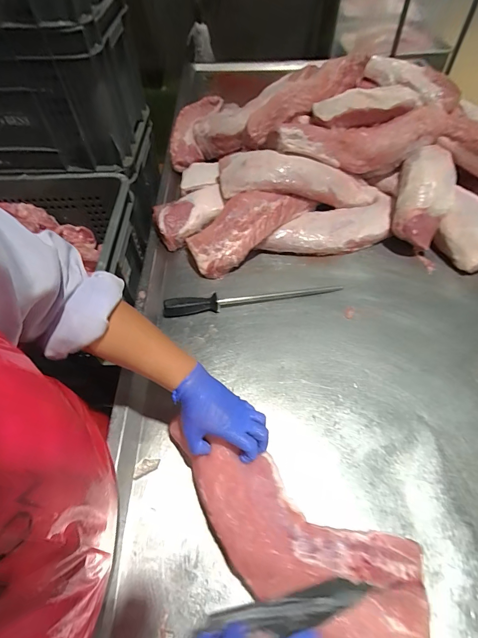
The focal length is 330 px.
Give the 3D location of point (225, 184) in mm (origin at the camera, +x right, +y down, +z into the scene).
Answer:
(-35, -345, 856)

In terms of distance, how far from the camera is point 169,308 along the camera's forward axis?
695 mm

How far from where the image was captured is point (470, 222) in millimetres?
787

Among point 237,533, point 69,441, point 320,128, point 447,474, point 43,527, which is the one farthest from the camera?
point 320,128

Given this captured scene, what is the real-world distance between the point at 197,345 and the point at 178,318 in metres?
0.08

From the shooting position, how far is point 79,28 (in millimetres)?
554

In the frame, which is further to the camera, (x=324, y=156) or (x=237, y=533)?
(x=324, y=156)

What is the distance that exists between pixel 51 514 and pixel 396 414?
1.820 ft

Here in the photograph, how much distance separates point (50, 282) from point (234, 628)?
422mm

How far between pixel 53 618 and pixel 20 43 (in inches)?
31.49

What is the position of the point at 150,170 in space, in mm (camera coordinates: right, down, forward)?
(-286, -481, 1082)

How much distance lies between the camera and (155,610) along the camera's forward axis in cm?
42.6

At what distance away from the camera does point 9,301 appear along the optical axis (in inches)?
12.01

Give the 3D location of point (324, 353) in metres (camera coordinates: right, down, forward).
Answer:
(0.176, 0.072, 0.676)

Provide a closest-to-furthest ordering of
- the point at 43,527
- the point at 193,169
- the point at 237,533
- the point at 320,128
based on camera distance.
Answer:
1. the point at 43,527
2. the point at 237,533
3. the point at 320,128
4. the point at 193,169

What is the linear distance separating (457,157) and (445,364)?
0.57 metres

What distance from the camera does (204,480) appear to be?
18.68 inches

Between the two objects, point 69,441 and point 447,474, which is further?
point 447,474

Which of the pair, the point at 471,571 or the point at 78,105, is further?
the point at 78,105

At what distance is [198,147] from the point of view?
3.448 feet

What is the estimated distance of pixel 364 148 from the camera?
33.74 inches

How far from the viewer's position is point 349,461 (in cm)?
54.5

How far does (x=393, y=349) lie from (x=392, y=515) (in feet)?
1.03
